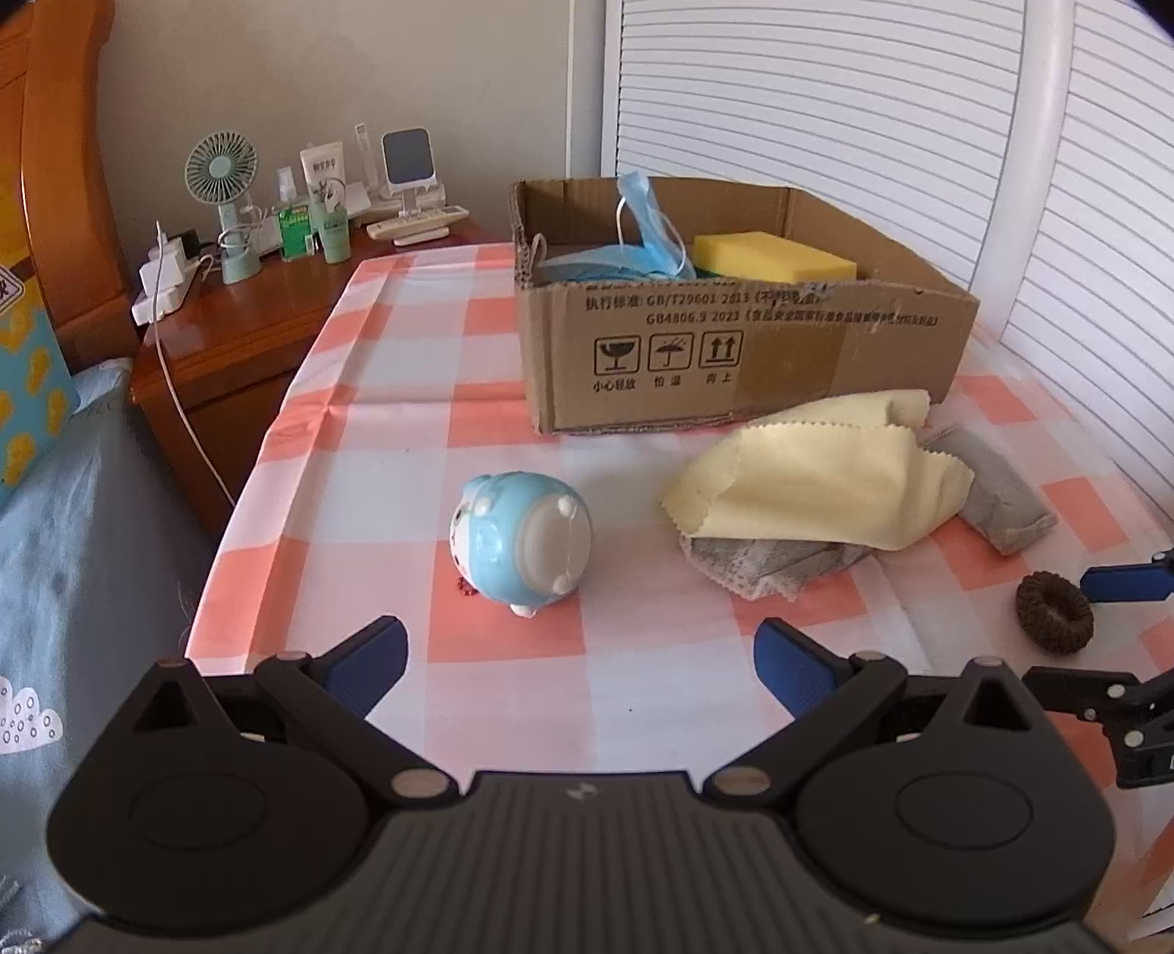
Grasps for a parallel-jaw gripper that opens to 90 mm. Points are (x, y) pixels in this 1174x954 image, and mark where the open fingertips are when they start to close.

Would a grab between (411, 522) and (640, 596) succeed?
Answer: Yes

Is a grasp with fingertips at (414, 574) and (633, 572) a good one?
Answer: Yes

